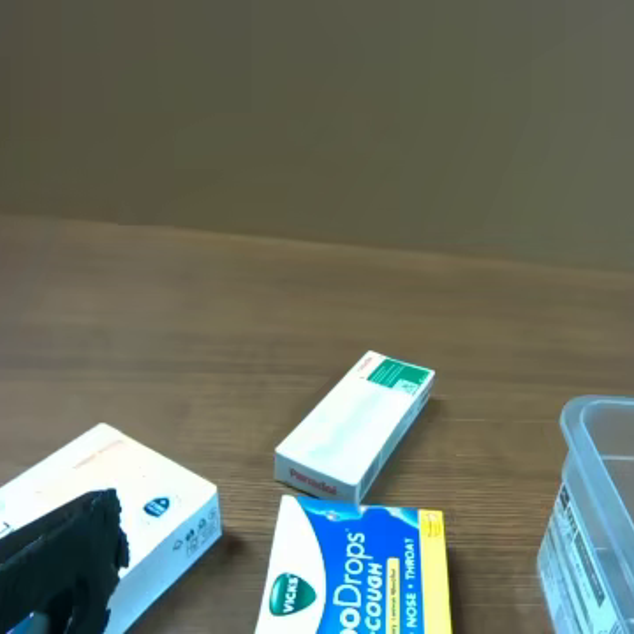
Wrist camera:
What is the distance that the fingertips are from the white box at [331, 457]? In cm, please.
About 21.7 cm.
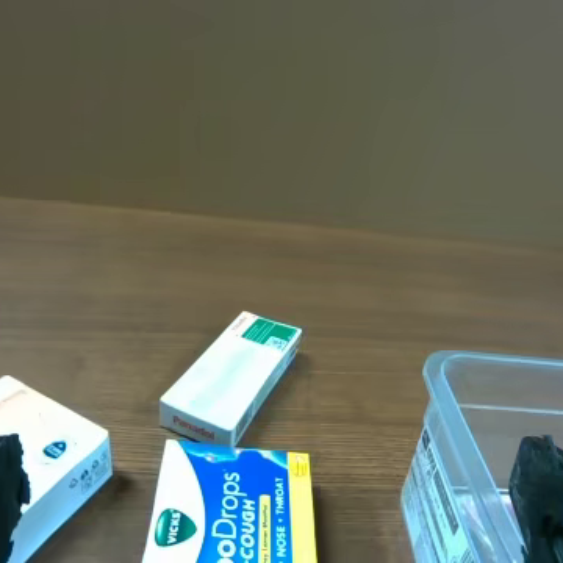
What is the distance that the fingertips are from the white box at [210, 405]? In cm, please.
About 21.6 cm.
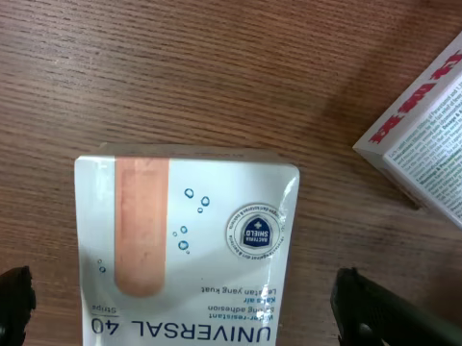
What is the distance that the fingertips are from the white box at [426, 142]? In cm, please.
About 10.3 cm.
